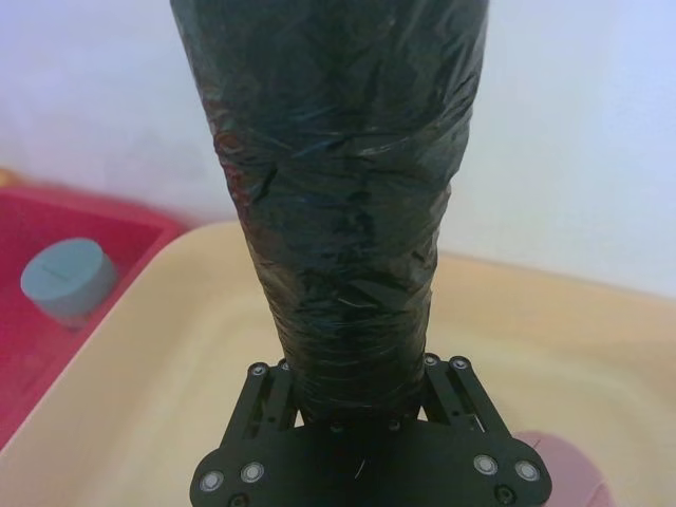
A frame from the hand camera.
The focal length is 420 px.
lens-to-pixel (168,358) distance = 29.8 cm
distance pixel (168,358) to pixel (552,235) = 26.3 cm
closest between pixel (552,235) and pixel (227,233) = pixel (552,235)
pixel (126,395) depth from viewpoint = 26.9 cm
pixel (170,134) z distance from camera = 27.5 cm
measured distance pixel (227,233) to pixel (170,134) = 7.6 cm
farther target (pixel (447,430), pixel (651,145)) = pixel (651,145)
